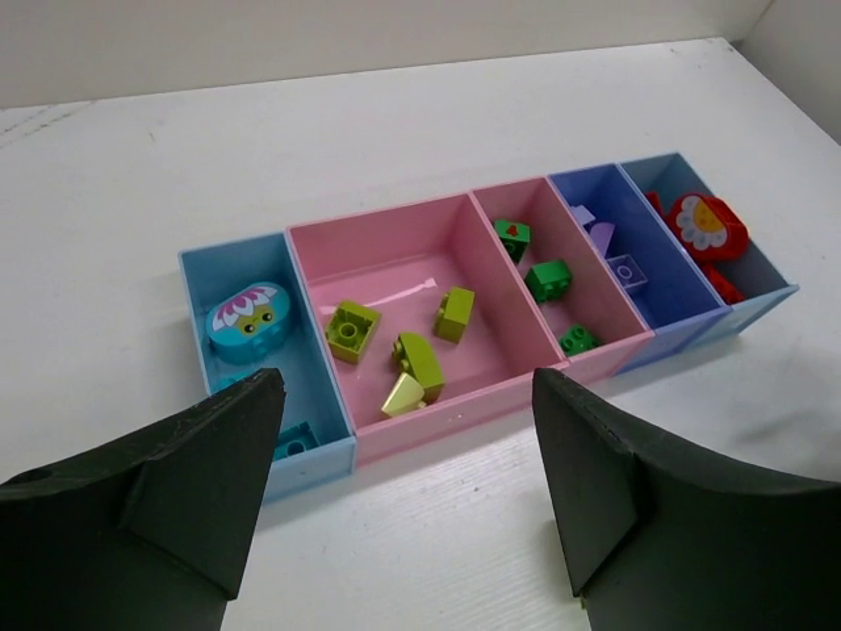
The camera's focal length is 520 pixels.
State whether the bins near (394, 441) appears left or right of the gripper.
left
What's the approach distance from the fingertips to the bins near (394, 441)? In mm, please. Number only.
71
